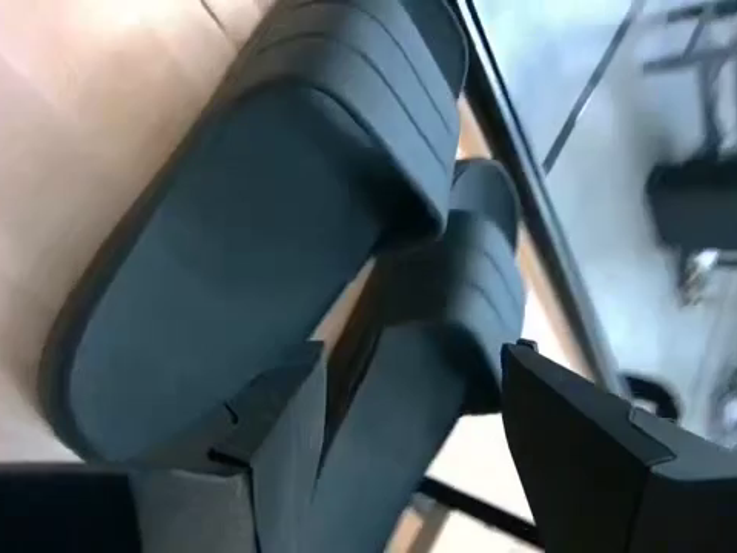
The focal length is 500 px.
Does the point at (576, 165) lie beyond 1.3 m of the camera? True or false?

True

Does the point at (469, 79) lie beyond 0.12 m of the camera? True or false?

True

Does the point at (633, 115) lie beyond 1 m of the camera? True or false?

True

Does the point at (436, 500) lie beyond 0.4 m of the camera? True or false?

False

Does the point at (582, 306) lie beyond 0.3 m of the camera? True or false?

True

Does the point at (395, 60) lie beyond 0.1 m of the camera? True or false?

True

